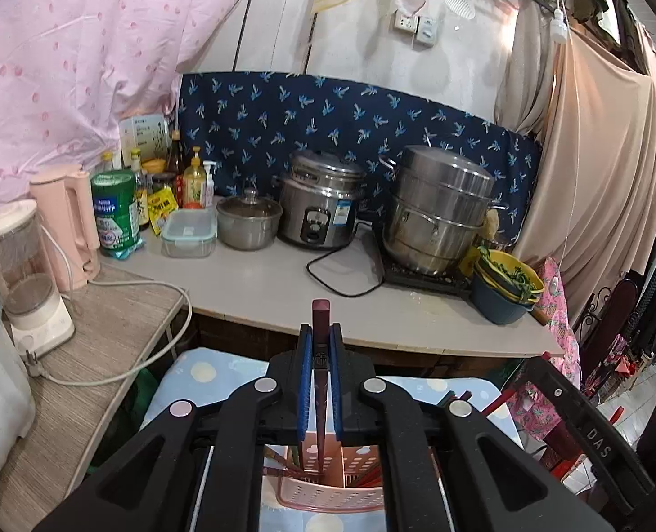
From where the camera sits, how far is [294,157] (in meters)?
0.719

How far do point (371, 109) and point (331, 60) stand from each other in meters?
0.275

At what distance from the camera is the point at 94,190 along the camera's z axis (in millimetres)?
448

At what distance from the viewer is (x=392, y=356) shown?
0.621 metres

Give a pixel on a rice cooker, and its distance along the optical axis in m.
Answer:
(319,206), 0.721 m

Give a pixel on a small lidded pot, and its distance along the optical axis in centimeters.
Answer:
(247, 219), 68.3 centimeters

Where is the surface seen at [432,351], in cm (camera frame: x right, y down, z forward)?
(22.7, 18.6, 55.2)

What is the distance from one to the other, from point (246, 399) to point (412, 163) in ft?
2.246

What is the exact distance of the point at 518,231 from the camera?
0.894 meters

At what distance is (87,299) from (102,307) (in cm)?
5.0

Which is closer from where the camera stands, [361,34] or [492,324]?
[492,324]

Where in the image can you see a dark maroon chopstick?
[321, 316]

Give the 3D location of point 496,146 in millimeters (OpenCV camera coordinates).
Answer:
(649, -453, 846)

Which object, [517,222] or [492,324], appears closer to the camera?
[492,324]

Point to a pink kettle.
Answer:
(69,219)

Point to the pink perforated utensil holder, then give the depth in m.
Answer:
(333, 493), 0.208 m

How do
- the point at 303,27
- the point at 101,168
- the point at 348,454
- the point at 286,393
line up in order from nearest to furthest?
1. the point at 286,393
2. the point at 348,454
3. the point at 101,168
4. the point at 303,27

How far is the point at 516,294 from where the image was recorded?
58.8 cm

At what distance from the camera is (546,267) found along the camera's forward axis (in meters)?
0.877

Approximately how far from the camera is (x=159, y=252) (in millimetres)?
632

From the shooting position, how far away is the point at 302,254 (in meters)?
0.784

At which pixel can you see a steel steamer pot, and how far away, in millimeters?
(436, 206), 622 millimeters

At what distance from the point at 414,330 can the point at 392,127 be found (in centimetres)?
67.2
